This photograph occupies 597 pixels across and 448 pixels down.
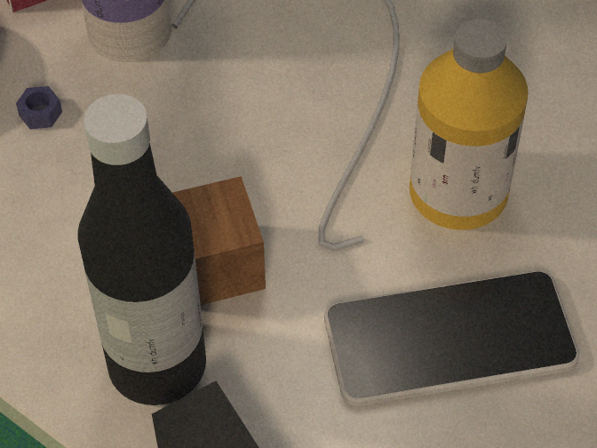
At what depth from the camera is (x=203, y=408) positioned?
794mm

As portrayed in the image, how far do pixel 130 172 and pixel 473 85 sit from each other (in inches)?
9.32

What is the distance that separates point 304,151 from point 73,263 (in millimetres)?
172

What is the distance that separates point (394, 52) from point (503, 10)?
0.303 ft

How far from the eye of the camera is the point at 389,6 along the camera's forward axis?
102.9cm

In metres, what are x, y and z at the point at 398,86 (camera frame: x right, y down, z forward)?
(0.069, -0.095, 0.990)

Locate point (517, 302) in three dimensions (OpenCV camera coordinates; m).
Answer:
(0.135, 0.048, 0.878)

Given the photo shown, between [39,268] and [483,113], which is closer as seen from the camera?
[483,113]

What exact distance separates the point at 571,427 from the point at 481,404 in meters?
0.05

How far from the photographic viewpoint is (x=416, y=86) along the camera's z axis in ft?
3.25

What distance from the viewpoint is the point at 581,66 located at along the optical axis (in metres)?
1.00

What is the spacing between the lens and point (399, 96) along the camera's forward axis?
985 millimetres

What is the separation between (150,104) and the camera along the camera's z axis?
982 millimetres

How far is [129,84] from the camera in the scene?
3.257 ft

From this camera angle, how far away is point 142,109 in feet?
2.23

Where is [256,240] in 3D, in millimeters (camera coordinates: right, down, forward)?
(-25, 10, 853)

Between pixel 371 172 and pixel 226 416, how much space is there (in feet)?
0.75

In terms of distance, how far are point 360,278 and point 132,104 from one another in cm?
26.4

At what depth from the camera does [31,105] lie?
97.8 cm
